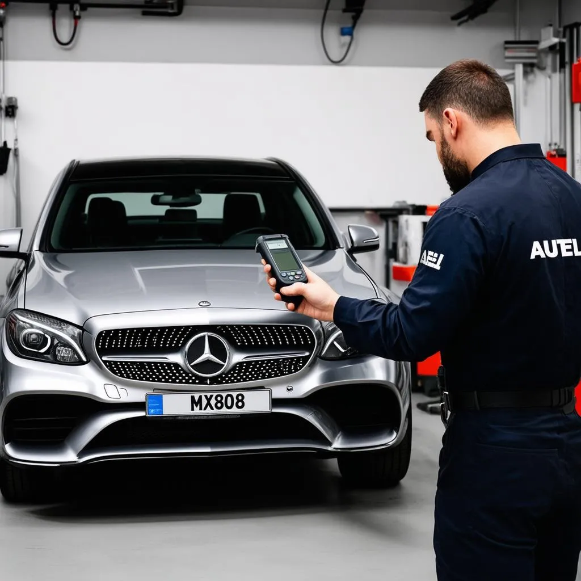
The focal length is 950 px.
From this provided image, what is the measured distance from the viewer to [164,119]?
27.1 feet

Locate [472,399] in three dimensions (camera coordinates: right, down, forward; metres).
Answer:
(0.34, 0.20, 1.76)

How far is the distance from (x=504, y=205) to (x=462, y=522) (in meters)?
0.58

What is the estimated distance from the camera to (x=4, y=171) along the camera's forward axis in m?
7.97

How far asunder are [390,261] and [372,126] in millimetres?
1250

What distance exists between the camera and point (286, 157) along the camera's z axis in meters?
8.48

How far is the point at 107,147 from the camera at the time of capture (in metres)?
8.17

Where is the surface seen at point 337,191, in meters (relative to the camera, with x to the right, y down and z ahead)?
(0.43, -0.90, 8.61)

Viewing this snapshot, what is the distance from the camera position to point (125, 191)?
4.43 m

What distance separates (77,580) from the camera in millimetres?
2961

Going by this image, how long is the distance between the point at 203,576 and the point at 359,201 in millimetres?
5988

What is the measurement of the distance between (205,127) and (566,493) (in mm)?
6960

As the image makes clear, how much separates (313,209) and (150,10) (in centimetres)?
452

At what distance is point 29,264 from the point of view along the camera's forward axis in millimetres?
3902

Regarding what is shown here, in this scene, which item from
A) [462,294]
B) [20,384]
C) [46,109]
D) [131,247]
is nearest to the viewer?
[462,294]

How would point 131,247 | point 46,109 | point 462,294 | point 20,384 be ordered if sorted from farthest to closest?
point 46,109
point 131,247
point 20,384
point 462,294

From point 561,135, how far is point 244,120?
2975mm

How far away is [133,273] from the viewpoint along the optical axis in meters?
3.70

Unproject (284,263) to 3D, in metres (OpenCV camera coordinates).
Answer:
(-0.01, -0.06, 2.06)

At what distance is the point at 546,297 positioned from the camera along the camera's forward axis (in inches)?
66.7

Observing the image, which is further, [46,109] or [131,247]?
[46,109]

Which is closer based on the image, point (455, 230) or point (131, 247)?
point (455, 230)

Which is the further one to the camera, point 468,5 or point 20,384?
point 468,5
